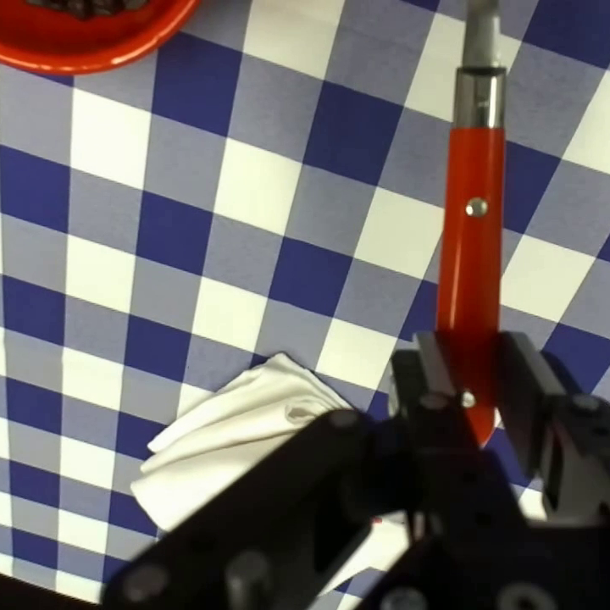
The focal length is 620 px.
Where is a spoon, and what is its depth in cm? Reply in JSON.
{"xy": [471, 228], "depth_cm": 16.0}
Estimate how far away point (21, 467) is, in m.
0.48
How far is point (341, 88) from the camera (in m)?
0.30
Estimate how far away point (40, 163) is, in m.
0.34
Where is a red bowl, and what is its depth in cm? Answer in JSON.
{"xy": [58, 52], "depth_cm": 25.8}
